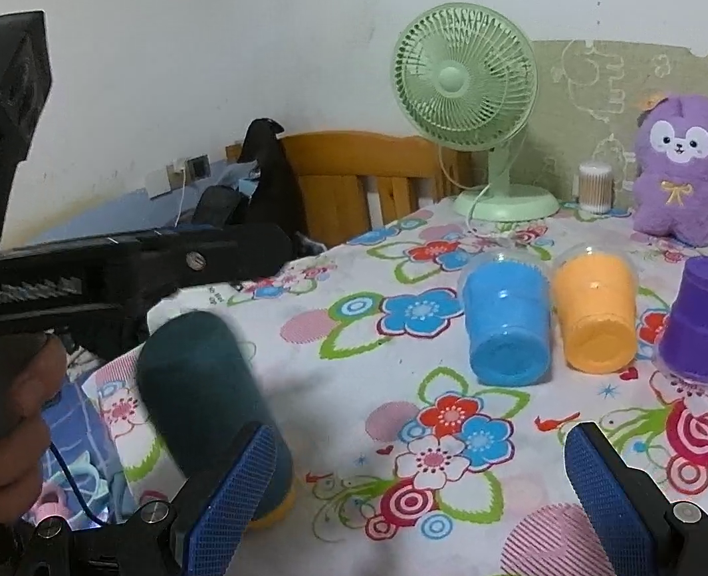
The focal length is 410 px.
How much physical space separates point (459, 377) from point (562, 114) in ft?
1.779

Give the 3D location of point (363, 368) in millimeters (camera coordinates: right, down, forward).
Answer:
(7, 62, 315)

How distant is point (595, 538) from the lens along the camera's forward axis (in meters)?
0.145

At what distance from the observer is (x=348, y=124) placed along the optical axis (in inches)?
38.21

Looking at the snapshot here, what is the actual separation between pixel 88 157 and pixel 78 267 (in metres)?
1.442

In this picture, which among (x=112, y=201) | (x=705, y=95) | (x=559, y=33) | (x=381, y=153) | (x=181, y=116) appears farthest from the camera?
(x=181, y=116)

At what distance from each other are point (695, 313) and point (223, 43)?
155.6 cm

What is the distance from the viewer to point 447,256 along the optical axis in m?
0.484

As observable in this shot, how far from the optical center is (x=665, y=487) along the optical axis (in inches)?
6.04

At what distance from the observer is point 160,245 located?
11.1 cm

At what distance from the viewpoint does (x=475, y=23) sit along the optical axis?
441 mm

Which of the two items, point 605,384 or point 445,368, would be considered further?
point 445,368

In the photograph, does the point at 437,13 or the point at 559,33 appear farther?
the point at 559,33

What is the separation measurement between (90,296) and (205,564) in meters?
0.071

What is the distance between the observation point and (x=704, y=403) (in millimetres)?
192

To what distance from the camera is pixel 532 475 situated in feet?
0.626

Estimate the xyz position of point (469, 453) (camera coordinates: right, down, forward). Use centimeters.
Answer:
(6.5, 9.7, 21.8)
